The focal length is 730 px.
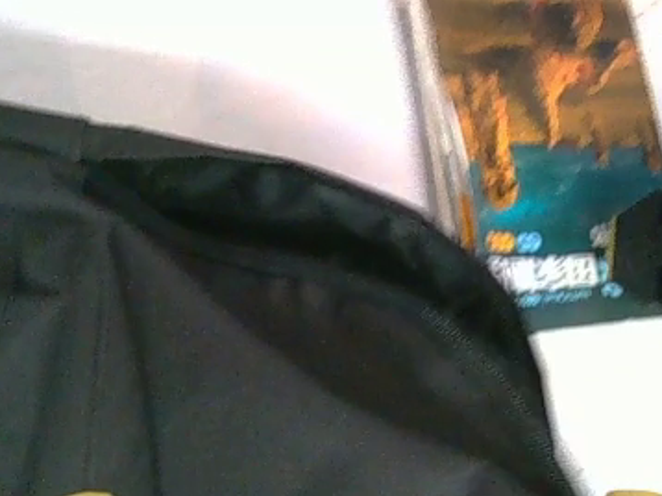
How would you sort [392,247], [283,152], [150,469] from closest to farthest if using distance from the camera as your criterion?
[150,469] < [392,247] < [283,152]

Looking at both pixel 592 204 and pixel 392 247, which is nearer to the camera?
pixel 392 247

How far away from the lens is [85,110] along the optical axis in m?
0.393

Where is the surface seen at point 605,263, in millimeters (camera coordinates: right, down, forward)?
(162, 9, 425)

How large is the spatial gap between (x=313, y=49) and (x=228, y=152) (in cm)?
16.0

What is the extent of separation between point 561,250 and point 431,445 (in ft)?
0.645

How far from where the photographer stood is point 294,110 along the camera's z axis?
0.418 metres

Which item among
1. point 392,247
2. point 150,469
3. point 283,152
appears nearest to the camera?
point 150,469

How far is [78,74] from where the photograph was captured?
398 millimetres

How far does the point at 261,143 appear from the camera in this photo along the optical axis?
408 millimetres

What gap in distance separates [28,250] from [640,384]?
1.101ft

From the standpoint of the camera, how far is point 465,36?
43.7cm

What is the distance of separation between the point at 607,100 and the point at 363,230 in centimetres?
23.2

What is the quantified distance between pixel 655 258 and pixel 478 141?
120 mm

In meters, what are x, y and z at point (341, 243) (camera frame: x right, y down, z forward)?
(0.005, -0.002, 0.317)

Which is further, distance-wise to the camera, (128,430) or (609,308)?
(609,308)

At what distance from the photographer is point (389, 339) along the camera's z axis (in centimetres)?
29.4

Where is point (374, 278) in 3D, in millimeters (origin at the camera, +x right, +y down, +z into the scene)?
(18, 13, 304)

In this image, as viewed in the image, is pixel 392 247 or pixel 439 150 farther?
pixel 439 150

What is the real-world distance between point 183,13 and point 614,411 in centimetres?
33.5

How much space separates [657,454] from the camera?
0.407m

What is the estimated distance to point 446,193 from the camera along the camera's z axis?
410mm

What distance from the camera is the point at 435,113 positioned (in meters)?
0.421
